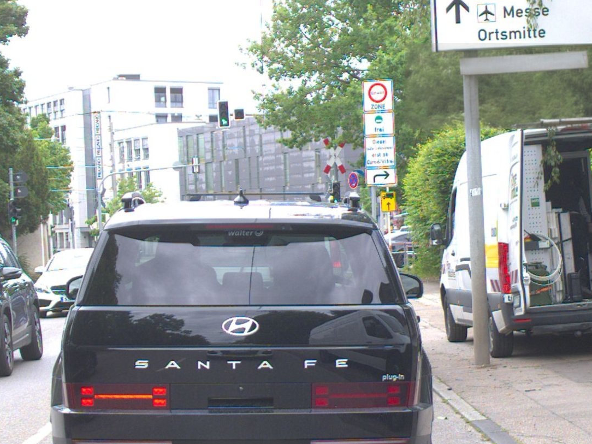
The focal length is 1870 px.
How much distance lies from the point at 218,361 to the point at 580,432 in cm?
629

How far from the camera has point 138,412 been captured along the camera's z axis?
8375 millimetres

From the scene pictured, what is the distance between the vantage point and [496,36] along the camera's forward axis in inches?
809

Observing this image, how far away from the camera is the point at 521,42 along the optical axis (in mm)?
20528

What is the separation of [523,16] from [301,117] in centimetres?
4103

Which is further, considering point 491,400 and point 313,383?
point 491,400

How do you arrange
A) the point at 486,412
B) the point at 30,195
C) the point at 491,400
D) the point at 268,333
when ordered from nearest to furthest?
the point at 268,333
the point at 486,412
the point at 491,400
the point at 30,195

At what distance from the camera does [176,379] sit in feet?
27.2

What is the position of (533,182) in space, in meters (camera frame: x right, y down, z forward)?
(2.54, -0.42, 19.99)

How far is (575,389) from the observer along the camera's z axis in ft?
57.3

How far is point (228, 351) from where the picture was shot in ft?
27.5

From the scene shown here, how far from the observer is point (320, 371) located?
8.34 meters

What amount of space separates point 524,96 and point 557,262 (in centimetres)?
191

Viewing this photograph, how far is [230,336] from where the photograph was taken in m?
8.18

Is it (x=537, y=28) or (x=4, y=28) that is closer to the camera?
(x=537, y=28)

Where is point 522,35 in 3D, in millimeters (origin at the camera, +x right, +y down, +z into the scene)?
(2481, -2028, 20534)

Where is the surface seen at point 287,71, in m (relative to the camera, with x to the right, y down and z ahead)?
(-0.27, -4.75, 59.41)

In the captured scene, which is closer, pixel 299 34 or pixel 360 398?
pixel 360 398

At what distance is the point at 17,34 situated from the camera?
56.7 m

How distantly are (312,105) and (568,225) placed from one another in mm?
40613

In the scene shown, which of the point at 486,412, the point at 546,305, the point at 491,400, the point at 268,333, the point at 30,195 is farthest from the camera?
the point at 30,195

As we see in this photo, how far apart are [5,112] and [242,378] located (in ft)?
162

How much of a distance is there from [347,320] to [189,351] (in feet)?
2.35
